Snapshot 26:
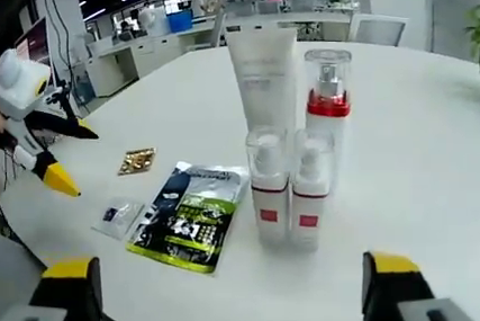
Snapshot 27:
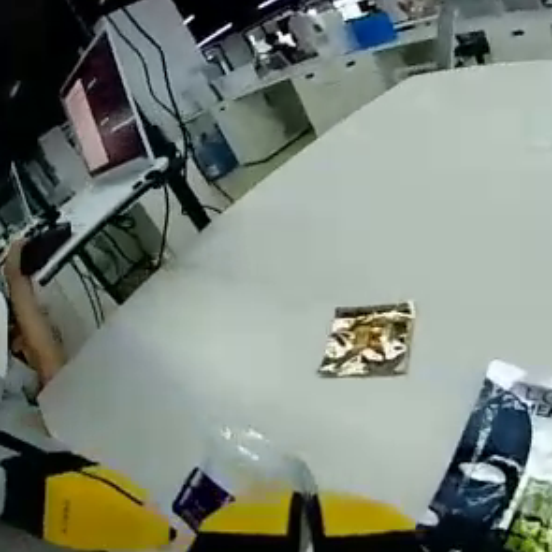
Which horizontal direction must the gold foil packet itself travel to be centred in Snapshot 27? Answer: left
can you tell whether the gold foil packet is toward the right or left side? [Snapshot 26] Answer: left
